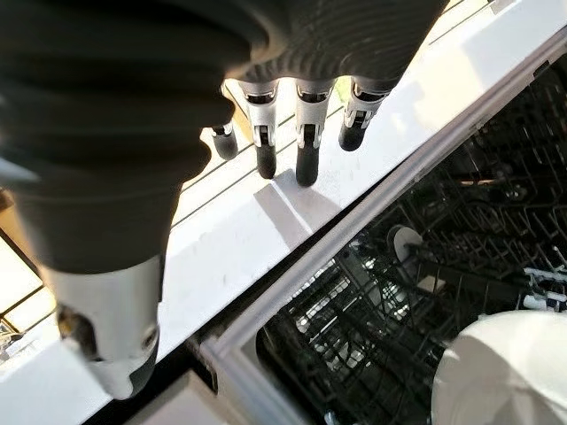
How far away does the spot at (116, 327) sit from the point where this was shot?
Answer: The depth is 6.8 centimeters.
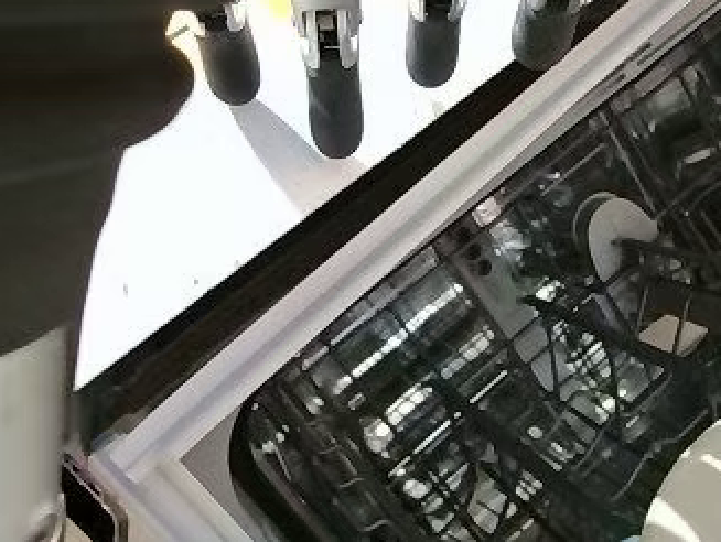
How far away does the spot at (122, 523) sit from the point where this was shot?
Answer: The depth is 21.0 centimeters.
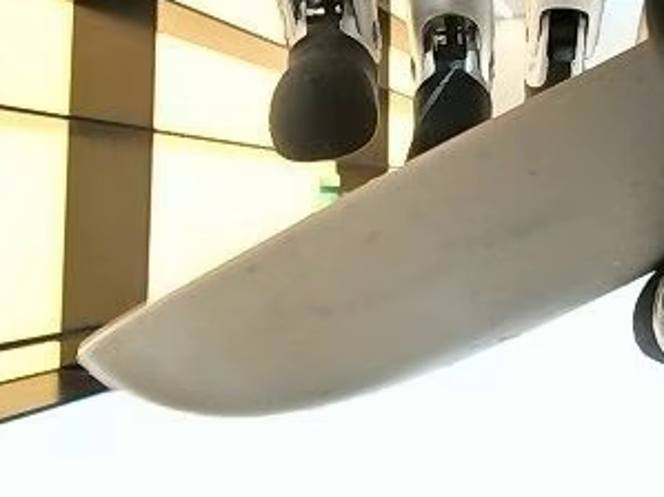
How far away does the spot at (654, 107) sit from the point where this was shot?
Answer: The depth is 9.8 centimeters.
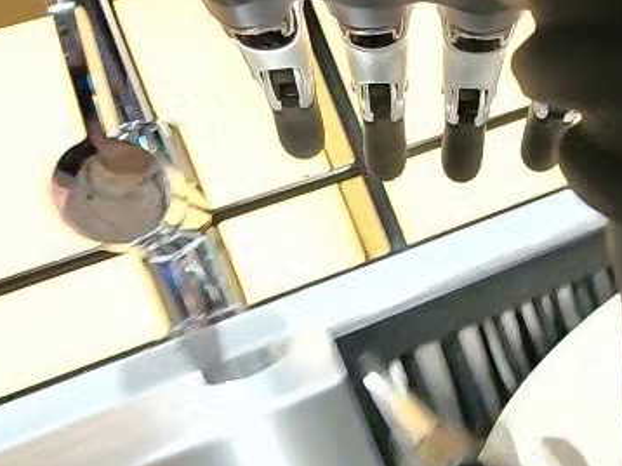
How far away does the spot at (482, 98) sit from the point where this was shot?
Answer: The depth is 16.3 centimeters.
